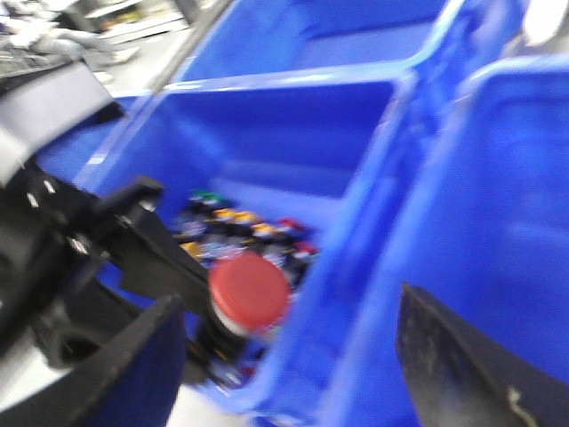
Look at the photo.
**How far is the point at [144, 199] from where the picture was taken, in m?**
0.246m.

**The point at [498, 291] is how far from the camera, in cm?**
37.7cm.

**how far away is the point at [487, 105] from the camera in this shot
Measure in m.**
0.339m.

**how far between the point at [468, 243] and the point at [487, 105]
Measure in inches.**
4.2in.

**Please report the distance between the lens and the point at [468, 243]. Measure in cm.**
34.0cm.

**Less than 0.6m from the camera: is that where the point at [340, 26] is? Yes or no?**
No.

